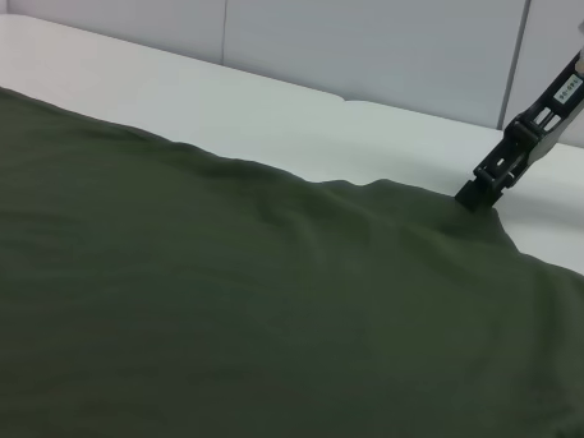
A string stretched from the surface at (x=354, y=323) to the surface at (x=178, y=284) would measure 107 mm.
The estimated distance from the surface at (x=441, y=345) to the surface at (x=456, y=281) is 79 mm.
The surface at (x=390, y=28) has a depth from the camera of 870 mm.
Checking the surface at (x=441, y=345) against the surface at (x=456, y=281), the one with less depth is the surface at (x=441, y=345).
Measured from the camera, the surface at (x=354, y=323) is 444 mm away.
Looking through the camera, the surface at (x=178, y=284) is about 463 mm away.
Measured from the camera, the surface at (x=447, y=363) is 418 mm away.
